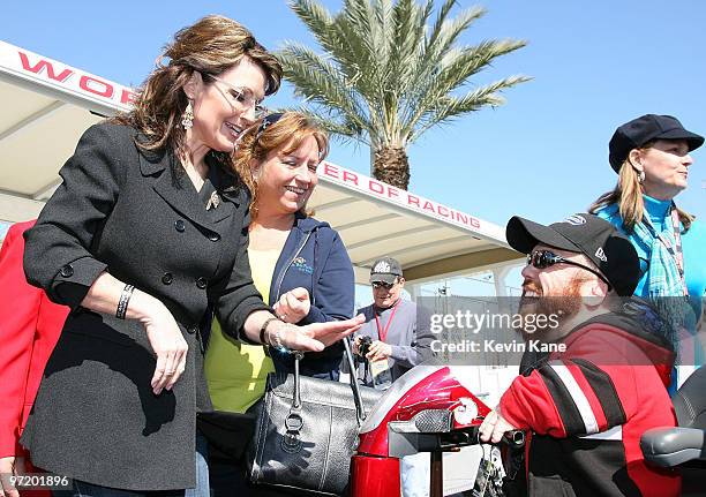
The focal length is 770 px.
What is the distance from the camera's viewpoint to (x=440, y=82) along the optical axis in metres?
17.6

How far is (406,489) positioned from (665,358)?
3.21ft

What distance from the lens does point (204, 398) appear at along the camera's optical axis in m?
2.29

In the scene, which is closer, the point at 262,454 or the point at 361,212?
the point at 262,454

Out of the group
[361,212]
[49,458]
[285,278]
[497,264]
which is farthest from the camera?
[497,264]

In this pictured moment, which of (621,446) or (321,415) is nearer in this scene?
(621,446)

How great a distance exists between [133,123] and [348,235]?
9.88 m

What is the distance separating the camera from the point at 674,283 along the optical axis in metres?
3.23

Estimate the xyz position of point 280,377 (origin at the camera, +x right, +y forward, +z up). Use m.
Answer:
(-0.25, 2.63, -0.44)

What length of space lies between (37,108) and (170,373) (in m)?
6.25

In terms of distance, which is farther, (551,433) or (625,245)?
(625,245)

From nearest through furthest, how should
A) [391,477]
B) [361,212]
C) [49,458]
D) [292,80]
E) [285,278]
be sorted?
[49,458]
[391,477]
[285,278]
[361,212]
[292,80]

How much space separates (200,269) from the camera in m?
2.15

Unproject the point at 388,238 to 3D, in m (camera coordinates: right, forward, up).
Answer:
(0.56, 12.32, 0.17)

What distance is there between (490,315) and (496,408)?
0.98 feet

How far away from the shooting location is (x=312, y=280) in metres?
3.01

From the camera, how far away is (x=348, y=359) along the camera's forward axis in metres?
2.67

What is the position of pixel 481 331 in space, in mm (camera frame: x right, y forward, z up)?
(386, 2303, -249)

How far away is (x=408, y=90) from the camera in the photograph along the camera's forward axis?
1789 centimetres

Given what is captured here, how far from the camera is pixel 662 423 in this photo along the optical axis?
218 centimetres

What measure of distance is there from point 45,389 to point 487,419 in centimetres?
119

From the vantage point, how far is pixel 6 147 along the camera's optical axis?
7.92 metres

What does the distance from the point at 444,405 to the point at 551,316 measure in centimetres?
49
